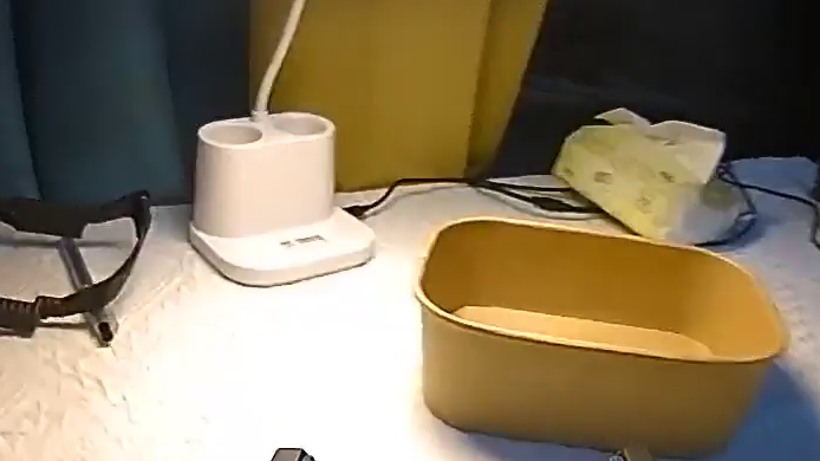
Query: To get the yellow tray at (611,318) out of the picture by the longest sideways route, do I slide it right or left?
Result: Left
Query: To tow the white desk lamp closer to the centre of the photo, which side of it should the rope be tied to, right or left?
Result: Right
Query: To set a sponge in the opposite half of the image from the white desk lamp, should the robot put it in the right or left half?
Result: Right
